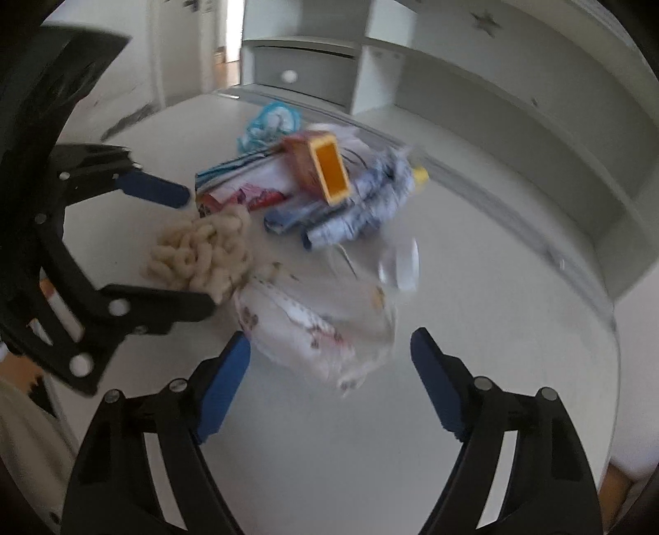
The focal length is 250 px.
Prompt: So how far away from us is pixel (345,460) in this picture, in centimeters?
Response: About 10.3 cm

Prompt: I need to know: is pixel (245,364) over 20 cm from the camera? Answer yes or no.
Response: No

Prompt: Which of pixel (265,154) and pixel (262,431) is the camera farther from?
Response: Pixel (265,154)

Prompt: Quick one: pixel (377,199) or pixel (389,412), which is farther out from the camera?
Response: Pixel (377,199)

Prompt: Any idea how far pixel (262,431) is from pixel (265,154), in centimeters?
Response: About 18.2 cm

